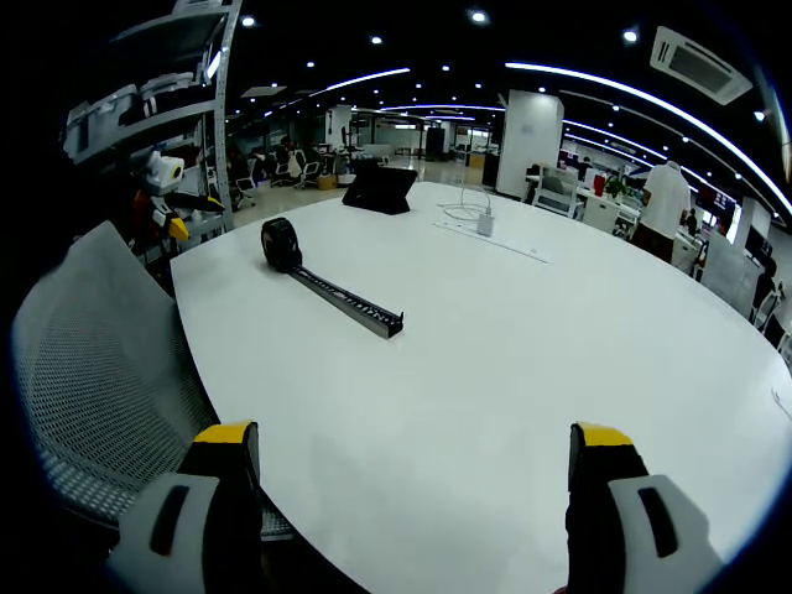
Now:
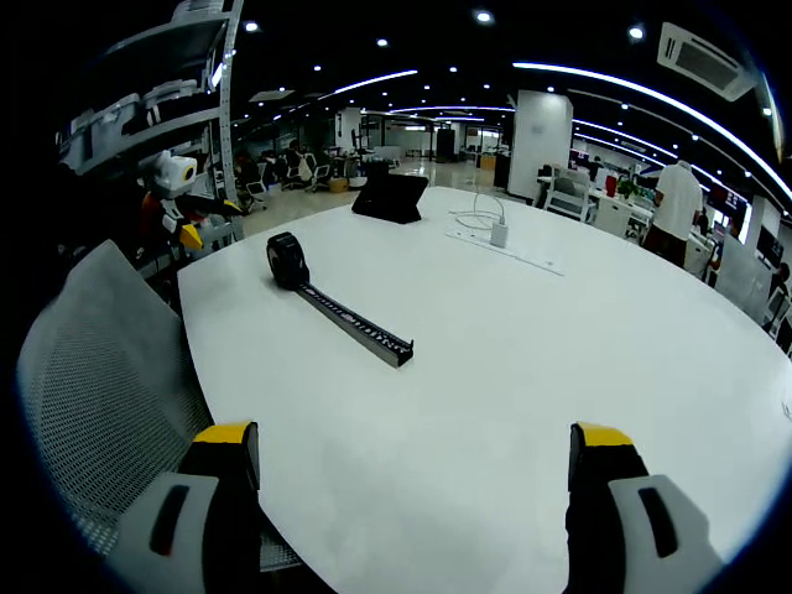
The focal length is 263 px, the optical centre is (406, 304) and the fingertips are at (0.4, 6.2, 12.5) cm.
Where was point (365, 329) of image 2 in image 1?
[357, 305]
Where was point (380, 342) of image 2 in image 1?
[371, 315]
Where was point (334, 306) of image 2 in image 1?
[326, 285]
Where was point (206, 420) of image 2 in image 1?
[202, 401]
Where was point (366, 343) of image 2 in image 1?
[357, 317]
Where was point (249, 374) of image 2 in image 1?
[244, 350]
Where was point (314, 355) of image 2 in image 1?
[307, 330]
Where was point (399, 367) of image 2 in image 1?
[389, 338]
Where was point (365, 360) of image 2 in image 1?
[357, 335]
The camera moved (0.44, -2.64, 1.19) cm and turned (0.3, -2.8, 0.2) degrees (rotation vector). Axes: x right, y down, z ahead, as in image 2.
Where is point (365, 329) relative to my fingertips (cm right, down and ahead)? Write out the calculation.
Match in image 1: (357, 305)
Lens distortion: small
With the camera's turn undone = (357, 305) rotated by (-0.3, 2.8, -0.2) degrees = (370, 307)
Shift in y = 307 - 329 = -22 px
Pixels from centre = 307 - 304 = 3 px
Depth = (focal length * move down - pixels from centre * move ahead) / shift = (263 * (-2.64) - 3 * 1.19) / (-22) = (-694.32 - 3.57) / (-22) = -697.89 / (-22) = 31.7 cm
Right of the camera = (x - centre x) * depth / focal length = (365 - 406) * 31.7 / 263 = -4.9 cm
Down from the camera = (y - centre y) * depth / focal length = (329 - 304) * 31.7 / 263 = 3.0 cm
From the fingertips = (right, down, depth) - fingertips = (-4.9, 3.0, 31.7) - (0.4, 6.2, 12.5) = (-5.3, -3.2, 19.2) cm
Would closing now pinch that exact spot? no
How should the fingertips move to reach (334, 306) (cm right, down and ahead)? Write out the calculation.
Match in image 1: (326, 285)
Lens distortion: small
With the camera's turn undone = (326, 285) rotated by (-0.3, 2.8, -0.2) degrees = (340, 287)
Shift in y = 287 - 306 = -19 px
Pixels from centre = 287 - 304 = -17 px
Depth = (focal length * move down - pixels from centre * move ahead) / shift = (263 * (-2.64) - (-17) * 1.19) / (-19) = (-694.32 - (-20.23)) / (-19) = -674.09 / (-19) = 35.5 cm
Right of the camera ≈ -9.9 cm
Down from the camera ≈ 0.3 cm
From the fingertips = (right, down, depth) - fingertips = (-9.9, 0.3, 35.5) - (0.4, 6.2, 12.5) = (-10.3, -5.9, 23.0) cm
Would closing now pinch that exact spot? no
